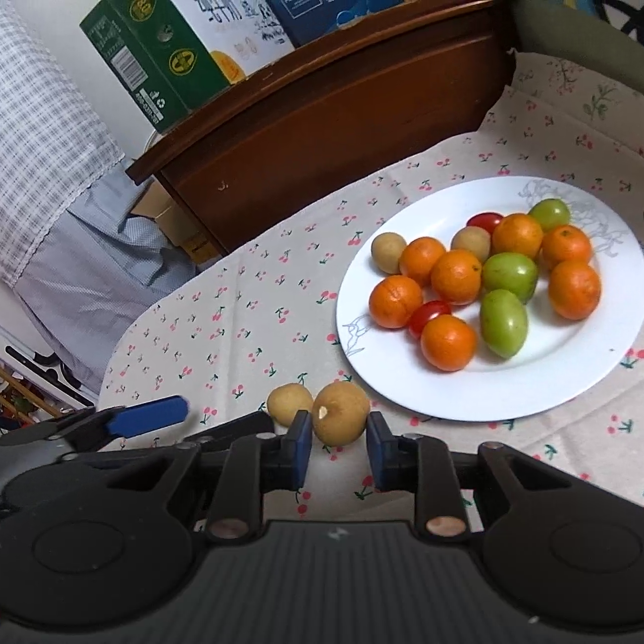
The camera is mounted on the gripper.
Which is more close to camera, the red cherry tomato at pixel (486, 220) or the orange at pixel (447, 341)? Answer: the orange
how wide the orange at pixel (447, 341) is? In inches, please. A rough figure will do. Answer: approx. 1 inch
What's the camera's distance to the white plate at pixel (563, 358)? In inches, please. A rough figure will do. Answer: approx. 6 inches
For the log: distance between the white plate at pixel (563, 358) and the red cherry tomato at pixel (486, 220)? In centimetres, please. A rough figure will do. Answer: approx. 11 centimetres
